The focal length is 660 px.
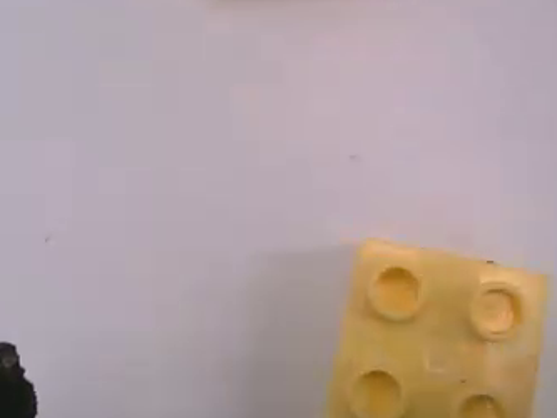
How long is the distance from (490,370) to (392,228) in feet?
0.12

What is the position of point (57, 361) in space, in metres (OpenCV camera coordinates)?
(-0.044, 0.030, 0.138)

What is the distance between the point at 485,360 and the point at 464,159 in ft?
0.14

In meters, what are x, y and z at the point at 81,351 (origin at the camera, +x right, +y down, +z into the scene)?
(-0.039, 0.028, 0.137)

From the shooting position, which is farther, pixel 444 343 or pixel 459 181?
pixel 459 181

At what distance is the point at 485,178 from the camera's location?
0.13m

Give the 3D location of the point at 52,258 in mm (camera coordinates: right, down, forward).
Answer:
(-47, 10, 141)

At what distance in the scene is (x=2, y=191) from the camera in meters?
0.15

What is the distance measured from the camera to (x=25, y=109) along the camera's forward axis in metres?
0.15

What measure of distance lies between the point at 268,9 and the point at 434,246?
0.06m

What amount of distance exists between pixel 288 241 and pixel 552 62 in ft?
0.22

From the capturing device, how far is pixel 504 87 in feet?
0.43

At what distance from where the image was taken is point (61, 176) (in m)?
0.14

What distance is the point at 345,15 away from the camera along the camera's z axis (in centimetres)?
13.9

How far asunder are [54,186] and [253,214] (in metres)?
0.04

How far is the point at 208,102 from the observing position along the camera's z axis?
0.463 feet

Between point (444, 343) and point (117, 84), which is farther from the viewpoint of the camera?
point (117, 84)

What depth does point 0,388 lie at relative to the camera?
9.2 cm

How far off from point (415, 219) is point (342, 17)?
4.7cm

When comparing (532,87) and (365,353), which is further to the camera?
(532,87)

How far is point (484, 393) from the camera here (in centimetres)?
10.2
